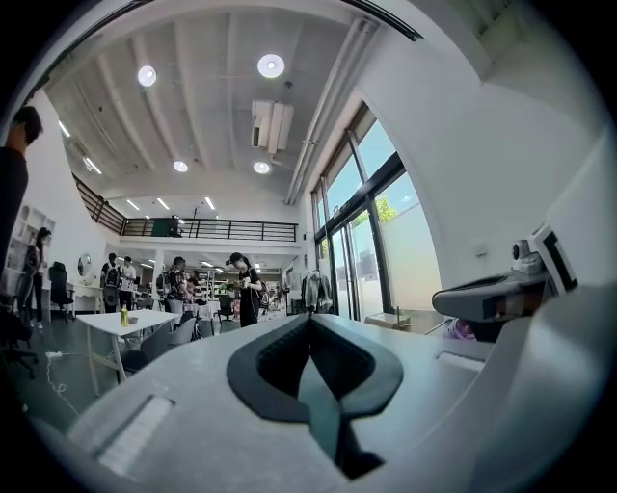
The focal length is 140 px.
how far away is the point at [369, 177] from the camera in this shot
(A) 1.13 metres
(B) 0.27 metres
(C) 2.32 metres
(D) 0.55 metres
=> C
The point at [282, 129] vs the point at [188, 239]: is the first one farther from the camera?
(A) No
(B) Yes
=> A
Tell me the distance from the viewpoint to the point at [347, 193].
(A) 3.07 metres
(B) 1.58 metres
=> A
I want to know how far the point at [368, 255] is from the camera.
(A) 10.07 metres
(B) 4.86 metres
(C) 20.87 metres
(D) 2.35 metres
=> D
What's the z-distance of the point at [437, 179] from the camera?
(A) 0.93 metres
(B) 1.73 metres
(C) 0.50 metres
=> A
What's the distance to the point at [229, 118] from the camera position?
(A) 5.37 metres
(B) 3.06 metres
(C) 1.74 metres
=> B
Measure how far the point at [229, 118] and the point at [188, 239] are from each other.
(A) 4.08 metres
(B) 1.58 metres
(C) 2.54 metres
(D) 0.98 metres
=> A
